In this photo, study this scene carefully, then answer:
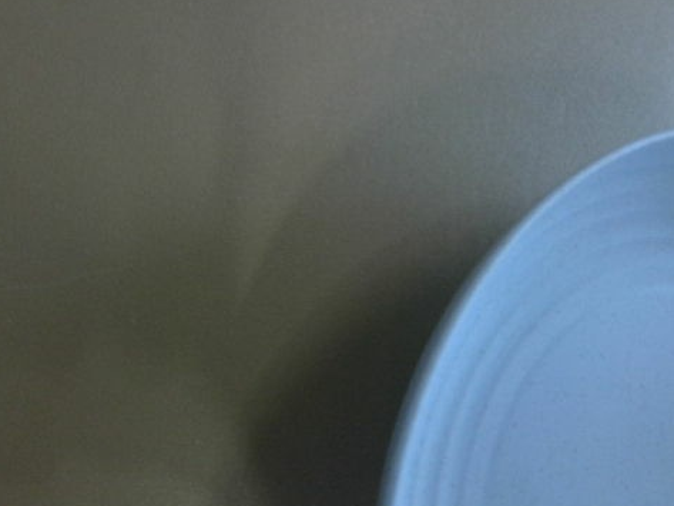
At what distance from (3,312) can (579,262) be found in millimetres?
157

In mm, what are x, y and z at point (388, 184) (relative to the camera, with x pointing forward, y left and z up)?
(196, -15, 20)

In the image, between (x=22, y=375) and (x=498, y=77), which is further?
(x=498, y=77)

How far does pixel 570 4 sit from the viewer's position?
0.217 metres

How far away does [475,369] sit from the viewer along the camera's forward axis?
186 millimetres

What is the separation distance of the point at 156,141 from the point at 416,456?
108 millimetres

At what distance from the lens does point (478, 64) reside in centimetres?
20.6

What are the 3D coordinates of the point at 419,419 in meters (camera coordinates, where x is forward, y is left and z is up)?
(0.178, -0.022, -0.044)

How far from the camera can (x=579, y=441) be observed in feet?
0.669

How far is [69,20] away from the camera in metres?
0.164

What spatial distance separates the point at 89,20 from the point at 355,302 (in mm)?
104

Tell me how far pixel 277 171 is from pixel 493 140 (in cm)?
7.2

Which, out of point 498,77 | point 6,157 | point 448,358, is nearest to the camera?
point 6,157

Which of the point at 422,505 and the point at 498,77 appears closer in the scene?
the point at 422,505

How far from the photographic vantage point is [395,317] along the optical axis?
0.651 feet

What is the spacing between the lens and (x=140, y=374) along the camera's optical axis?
173mm

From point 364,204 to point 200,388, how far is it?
0.227 ft

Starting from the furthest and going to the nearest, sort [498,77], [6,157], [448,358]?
1. [498,77]
2. [448,358]
3. [6,157]

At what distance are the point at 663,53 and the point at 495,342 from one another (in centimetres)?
12.6

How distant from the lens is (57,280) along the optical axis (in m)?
0.165

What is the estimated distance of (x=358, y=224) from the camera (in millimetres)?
193

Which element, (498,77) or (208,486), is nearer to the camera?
(208,486)

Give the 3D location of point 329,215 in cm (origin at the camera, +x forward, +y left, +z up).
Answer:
(19.0, 0.2, 1.1)
